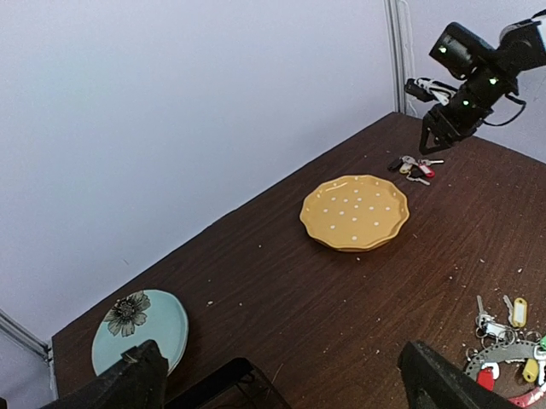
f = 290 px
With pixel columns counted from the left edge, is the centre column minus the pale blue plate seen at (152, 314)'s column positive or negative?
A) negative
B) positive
B)
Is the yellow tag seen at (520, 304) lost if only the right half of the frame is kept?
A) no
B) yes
A)
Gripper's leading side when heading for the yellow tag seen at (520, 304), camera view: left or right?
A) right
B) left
A)
